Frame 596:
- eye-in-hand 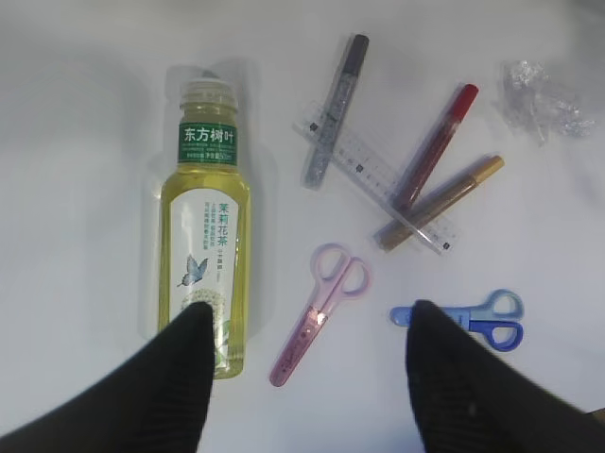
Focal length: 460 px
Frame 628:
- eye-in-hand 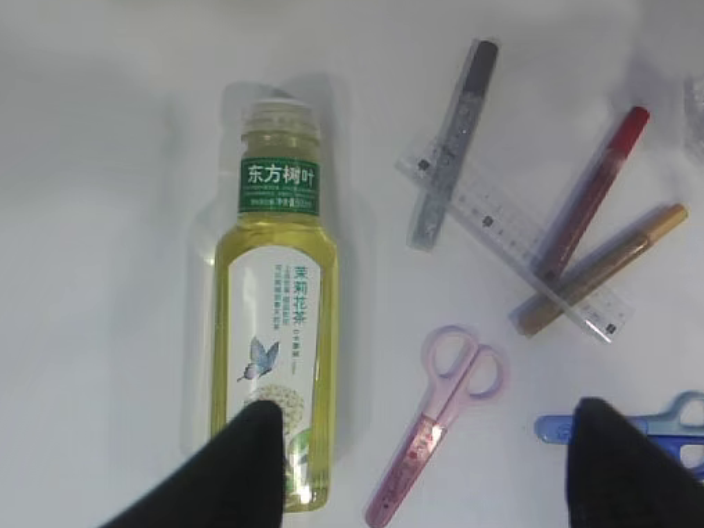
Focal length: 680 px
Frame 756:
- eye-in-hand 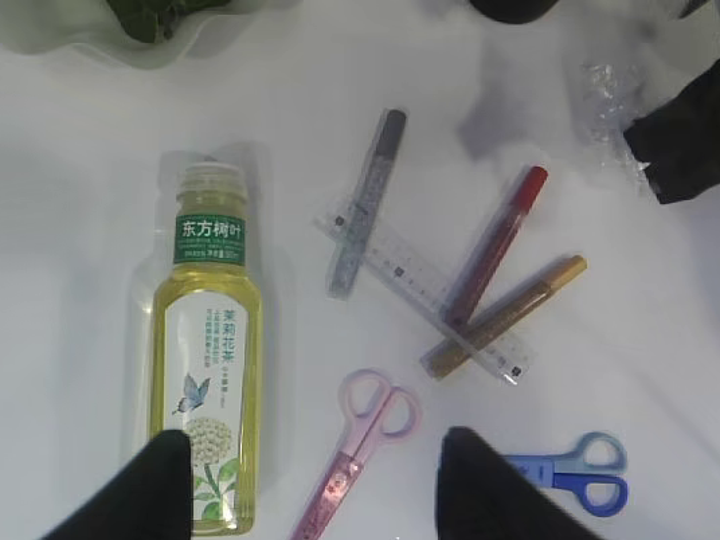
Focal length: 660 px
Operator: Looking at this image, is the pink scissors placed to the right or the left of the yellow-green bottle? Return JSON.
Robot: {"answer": "right"}
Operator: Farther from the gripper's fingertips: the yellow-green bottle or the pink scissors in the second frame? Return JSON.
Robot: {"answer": "pink scissors"}
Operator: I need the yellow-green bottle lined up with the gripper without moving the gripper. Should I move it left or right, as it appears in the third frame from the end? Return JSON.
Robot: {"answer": "right"}
